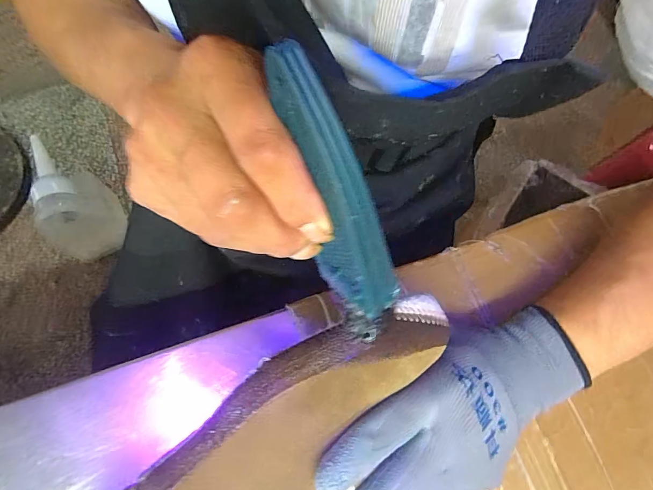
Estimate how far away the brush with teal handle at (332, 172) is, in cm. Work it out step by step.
Opposite edges: (286, 40), (374, 340)
Physical span ≈ 13.2 cm
Span in pixels = sqrt((374 - 286)^2 + (340 - 40)^2) = 313 px
Focal length ≈ 370 px
Distance from the camera = focal length * physical span / span in pixels = 370 * 13.2 / 313 = 15.6 cm
